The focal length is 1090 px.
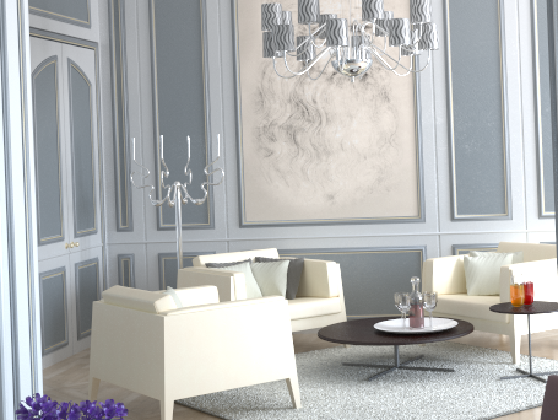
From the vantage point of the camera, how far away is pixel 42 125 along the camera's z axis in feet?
22.5

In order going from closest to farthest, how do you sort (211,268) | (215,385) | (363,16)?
1. (215,385)
2. (363,16)
3. (211,268)

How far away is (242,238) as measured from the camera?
7.62 metres

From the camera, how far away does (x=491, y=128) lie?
721 cm

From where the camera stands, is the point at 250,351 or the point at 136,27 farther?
the point at 136,27

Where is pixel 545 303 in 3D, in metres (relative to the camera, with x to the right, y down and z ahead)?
(1.43, 0.51, 5.77)

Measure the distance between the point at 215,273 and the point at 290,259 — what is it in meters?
0.61

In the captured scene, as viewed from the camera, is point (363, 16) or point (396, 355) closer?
point (363, 16)

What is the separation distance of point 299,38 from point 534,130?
6.04 ft

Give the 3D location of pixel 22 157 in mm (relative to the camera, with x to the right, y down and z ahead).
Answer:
(-969, -202, 4257)

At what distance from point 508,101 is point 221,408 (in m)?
3.02

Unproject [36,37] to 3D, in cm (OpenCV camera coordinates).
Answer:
(-149, -107, 687)

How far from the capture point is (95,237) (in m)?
7.65

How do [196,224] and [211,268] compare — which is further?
[196,224]

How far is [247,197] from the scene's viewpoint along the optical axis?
760 centimetres

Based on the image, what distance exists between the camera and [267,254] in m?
7.23

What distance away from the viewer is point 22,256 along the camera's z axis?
424 centimetres

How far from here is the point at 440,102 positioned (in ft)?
23.9

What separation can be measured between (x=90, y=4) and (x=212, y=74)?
958 millimetres

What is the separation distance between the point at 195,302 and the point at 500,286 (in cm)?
173

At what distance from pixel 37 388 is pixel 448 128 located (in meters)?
3.80

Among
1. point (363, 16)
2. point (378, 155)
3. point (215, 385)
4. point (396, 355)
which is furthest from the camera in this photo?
point (378, 155)

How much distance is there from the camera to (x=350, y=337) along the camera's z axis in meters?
5.94
